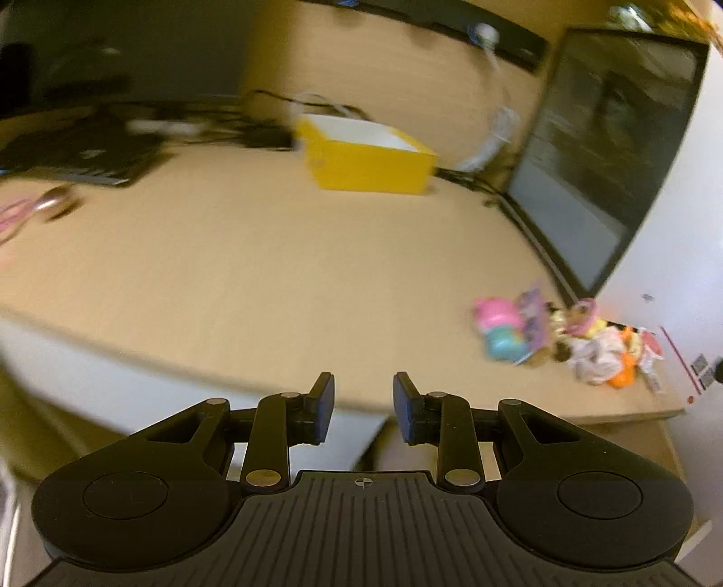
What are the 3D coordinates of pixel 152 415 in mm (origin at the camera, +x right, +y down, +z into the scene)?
(-185, 103, 239)

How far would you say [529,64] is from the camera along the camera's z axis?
47.4 centimetres

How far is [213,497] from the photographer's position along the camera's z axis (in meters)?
0.052

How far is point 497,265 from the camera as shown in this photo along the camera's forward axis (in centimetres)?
42.1

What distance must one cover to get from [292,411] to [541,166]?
56.6cm

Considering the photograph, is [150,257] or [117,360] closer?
[117,360]

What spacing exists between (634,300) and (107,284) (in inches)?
22.81

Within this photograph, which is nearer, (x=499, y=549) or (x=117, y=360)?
(x=499, y=549)

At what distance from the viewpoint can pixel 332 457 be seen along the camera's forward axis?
0.886ft

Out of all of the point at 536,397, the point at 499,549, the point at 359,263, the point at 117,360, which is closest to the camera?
the point at 499,549

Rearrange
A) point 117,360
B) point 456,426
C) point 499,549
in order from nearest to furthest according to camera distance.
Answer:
point 499,549, point 456,426, point 117,360

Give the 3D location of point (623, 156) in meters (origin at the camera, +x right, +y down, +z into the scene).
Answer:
(0.317, -0.172, 0.293)

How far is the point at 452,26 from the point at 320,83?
0.268 meters

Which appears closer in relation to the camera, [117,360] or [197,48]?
[117,360]

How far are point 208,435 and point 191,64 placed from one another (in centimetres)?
57.9

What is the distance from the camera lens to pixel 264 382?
0.212 metres

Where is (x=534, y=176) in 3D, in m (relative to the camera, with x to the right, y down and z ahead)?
(0.293, -0.207, 0.502)

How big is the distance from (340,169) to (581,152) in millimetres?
353

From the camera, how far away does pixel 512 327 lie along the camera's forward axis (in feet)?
0.915

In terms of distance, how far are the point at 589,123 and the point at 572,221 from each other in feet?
0.507

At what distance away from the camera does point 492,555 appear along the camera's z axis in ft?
0.129

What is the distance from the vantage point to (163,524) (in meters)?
0.042

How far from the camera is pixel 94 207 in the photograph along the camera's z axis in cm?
30.0
